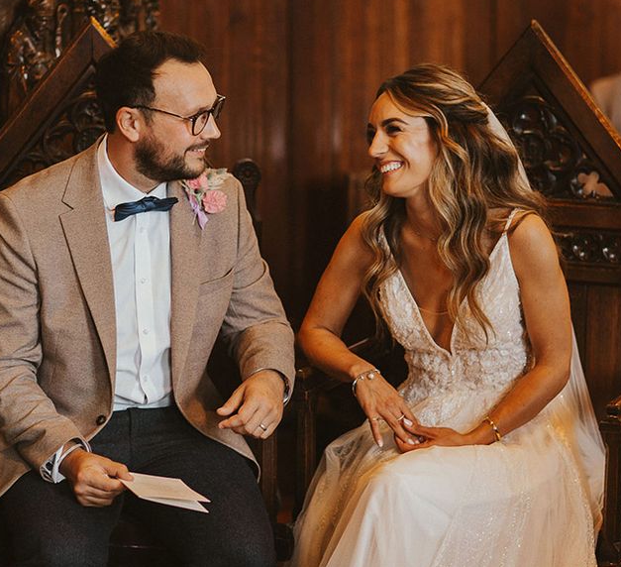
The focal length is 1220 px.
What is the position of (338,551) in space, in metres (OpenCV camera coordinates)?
(0.06, 0.60, 2.73)

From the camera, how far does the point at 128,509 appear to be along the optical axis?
9.77ft

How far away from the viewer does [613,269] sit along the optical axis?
3.38 metres

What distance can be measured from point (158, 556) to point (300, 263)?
8.67ft

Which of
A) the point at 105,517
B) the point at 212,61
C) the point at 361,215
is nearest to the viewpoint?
the point at 105,517

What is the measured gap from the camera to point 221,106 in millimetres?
3038

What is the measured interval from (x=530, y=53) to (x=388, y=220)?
63 centimetres

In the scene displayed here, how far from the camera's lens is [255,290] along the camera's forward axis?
10.5 ft

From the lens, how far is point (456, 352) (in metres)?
3.17

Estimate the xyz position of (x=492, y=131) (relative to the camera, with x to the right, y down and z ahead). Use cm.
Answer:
(47, -39, 314)

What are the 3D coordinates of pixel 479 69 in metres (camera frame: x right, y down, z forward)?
(0.73, -0.92, 5.28)

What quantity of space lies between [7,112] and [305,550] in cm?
161

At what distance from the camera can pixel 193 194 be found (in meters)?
3.12

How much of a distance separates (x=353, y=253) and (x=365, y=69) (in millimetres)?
2142

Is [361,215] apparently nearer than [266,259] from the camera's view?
Yes

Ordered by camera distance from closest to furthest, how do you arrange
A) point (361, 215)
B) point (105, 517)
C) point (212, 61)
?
point (105, 517) < point (361, 215) < point (212, 61)

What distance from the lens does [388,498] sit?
272 cm

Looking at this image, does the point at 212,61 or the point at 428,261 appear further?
the point at 212,61

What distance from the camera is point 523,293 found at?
308 centimetres

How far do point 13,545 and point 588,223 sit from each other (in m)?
1.75

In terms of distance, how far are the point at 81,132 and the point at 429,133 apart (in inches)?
40.0

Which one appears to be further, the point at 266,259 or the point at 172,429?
the point at 266,259

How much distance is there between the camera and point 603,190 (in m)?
4.10
